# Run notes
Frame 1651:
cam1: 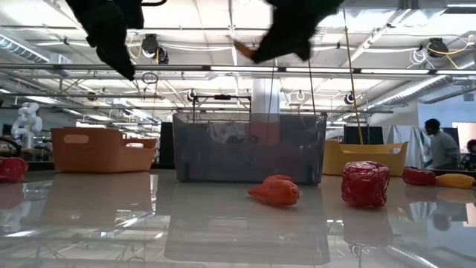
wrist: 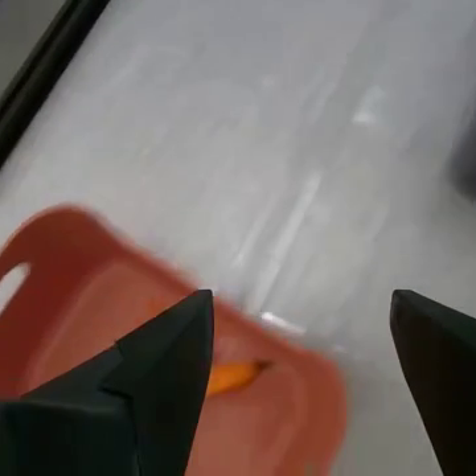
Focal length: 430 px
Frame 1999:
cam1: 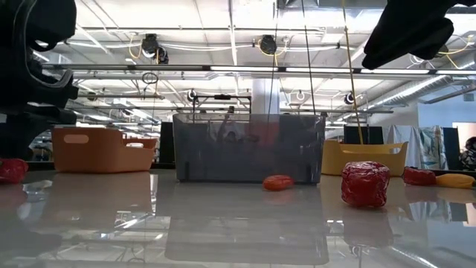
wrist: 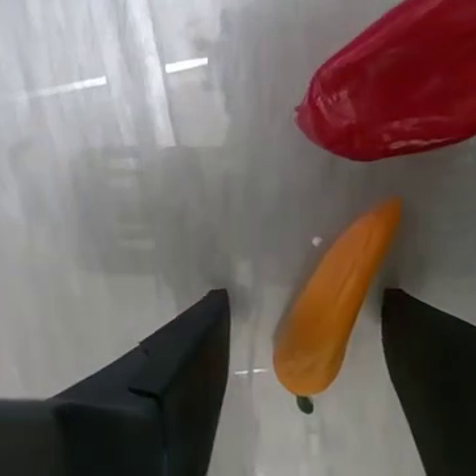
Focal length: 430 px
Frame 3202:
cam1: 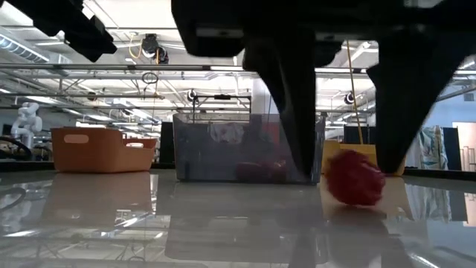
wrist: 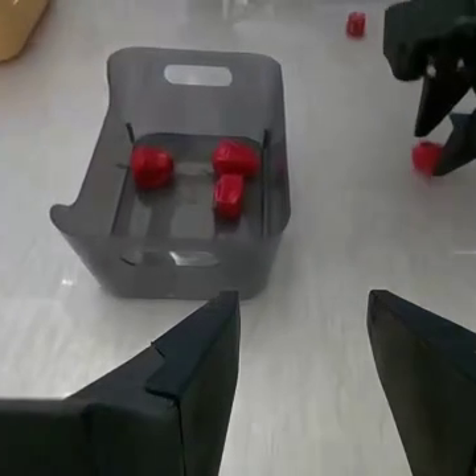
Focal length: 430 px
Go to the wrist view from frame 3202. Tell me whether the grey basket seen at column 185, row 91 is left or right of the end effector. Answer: left
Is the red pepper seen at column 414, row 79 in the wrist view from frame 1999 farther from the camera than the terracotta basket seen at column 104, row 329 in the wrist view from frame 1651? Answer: No.
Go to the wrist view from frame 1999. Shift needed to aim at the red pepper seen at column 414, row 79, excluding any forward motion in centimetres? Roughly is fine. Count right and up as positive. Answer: [1, 6]
